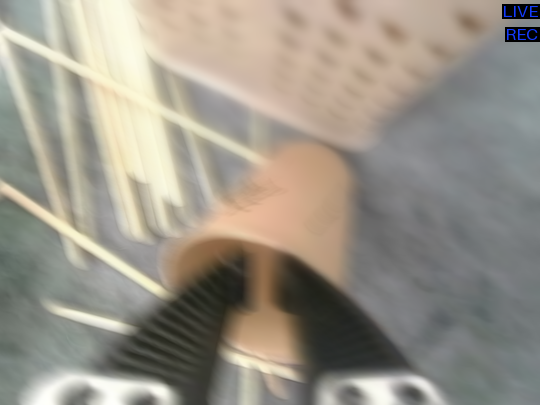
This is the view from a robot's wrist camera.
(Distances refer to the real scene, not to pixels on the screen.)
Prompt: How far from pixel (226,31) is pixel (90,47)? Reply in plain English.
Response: It's about 0.111m.

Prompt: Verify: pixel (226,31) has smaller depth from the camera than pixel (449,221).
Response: yep

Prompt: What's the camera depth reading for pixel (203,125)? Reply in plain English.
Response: It's roughly 0.225m from the lens.

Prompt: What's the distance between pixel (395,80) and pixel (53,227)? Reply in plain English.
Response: Estimated: 0.197m.

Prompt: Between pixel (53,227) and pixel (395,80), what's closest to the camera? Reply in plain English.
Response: Pixel (395,80), I think.

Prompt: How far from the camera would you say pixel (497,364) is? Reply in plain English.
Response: It's 0.230m away.

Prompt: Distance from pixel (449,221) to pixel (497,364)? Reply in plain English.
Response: I'd say 0.090m.

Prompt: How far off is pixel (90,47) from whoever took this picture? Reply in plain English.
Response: Maybe 0.226m.

